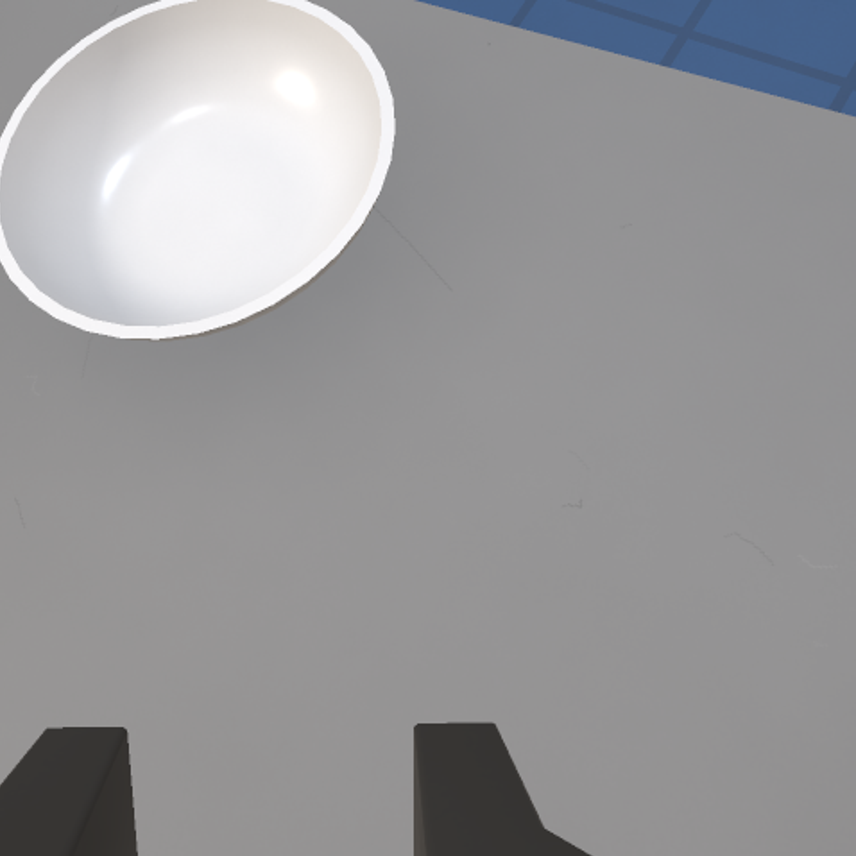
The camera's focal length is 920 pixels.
With respect to the gripper tips, the lateral displacement of the bowl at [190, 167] is 0.035 metres to the left.
With respect to the gripper tips, the lateral displacement of the spot at [627, 174] is 0.071 metres to the right.
Measured along the approach axis, the fingertips are short of the bowl by 0.163 metres.
The spot at [292, 590] lies roughly 0.098 metres from the fingertips.
Only counting the approach direction, the spot at [627, 174] is forward of the fingertip plane by 0.141 metres.
